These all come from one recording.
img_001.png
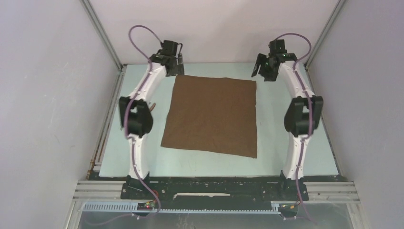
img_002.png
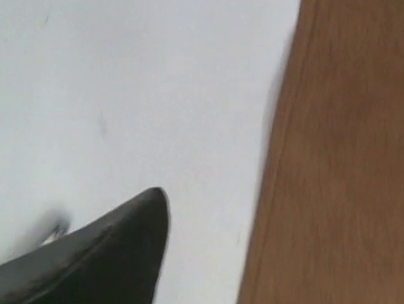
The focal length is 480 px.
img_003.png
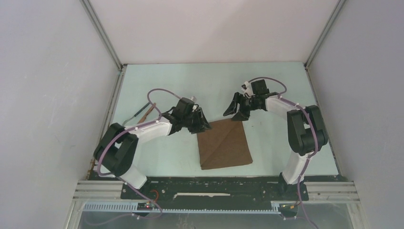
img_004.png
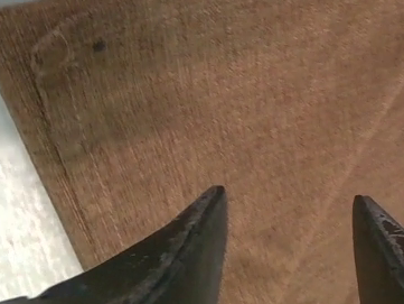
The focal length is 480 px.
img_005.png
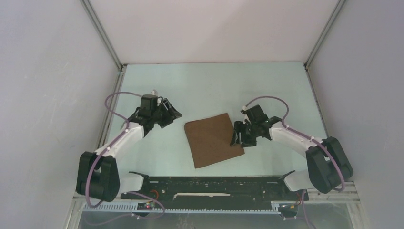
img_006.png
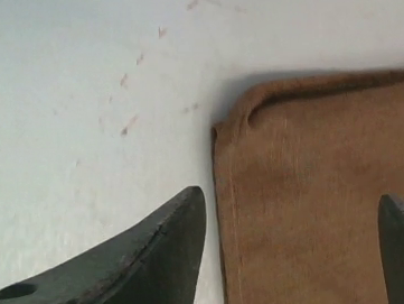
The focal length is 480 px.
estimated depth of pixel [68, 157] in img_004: 16.7 cm.
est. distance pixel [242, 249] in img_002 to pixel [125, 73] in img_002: 13.1 cm.
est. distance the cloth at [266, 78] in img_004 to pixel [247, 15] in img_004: 3.0 cm.
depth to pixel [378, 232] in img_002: 28.4 cm.
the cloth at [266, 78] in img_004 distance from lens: 19.5 cm.
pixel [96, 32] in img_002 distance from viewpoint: 30.8 cm.
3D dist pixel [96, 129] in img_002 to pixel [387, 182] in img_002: 18.3 cm.
